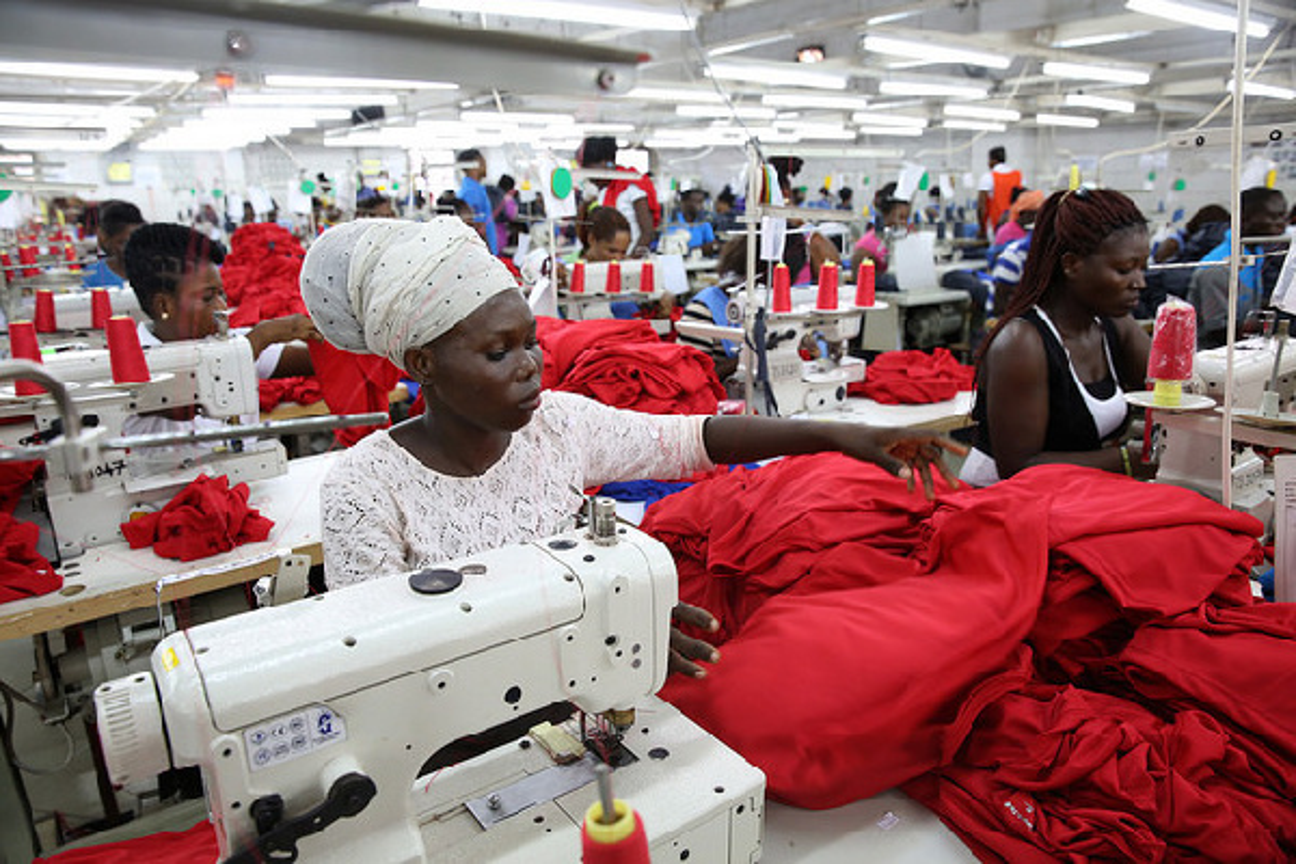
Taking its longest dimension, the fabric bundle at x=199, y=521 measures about thirty centimetres.
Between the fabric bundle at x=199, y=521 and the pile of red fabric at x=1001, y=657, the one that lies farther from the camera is the fabric bundle.
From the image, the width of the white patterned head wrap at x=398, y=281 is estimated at twenty-eight centimetres.
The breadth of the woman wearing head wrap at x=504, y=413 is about thirty-nine centimetres.
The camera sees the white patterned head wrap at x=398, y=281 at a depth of one hundred fifty-three centimetres.
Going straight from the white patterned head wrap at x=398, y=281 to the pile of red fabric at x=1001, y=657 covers ninety-two centimetres.
